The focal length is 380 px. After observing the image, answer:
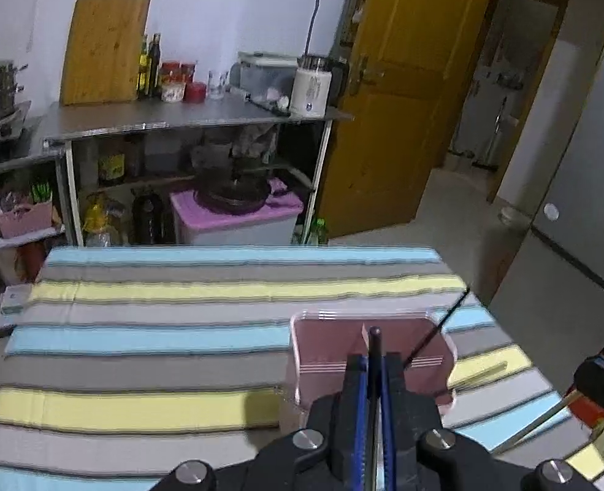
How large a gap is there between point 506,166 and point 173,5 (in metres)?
2.827

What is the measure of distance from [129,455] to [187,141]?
1.456 meters

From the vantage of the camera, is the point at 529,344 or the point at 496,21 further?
the point at 496,21

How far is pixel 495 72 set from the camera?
3332 mm

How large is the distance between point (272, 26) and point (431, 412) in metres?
1.815

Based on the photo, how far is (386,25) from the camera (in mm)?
1445

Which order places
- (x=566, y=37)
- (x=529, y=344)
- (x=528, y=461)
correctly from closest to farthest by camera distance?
1. (x=528, y=461)
2. (x=529, y=344)
3. (x=566, y=37)

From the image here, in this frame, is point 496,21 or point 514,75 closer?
point 496,21

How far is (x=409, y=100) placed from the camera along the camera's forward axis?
177.2 cm

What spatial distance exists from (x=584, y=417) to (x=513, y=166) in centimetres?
229.9

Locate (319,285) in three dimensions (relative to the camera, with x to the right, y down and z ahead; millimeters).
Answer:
(27, 63, 602)

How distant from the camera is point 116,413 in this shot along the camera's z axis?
1.147ft

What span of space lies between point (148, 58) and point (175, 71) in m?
0.137

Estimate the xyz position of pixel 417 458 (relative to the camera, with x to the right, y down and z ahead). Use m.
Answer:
(0.023, 0.046, 0.069)

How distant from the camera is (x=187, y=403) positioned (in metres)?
0.382

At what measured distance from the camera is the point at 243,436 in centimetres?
36.1

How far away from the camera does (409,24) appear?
1.492 m

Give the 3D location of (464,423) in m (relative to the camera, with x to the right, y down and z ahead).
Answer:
(0.192, 0.219, 0.394)

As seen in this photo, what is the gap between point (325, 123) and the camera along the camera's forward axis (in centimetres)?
149.5

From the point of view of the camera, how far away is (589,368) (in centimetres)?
13.6

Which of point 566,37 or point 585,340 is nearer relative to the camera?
point 585,340

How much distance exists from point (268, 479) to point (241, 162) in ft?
5.478

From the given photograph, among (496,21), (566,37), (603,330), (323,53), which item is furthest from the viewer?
(496,21)
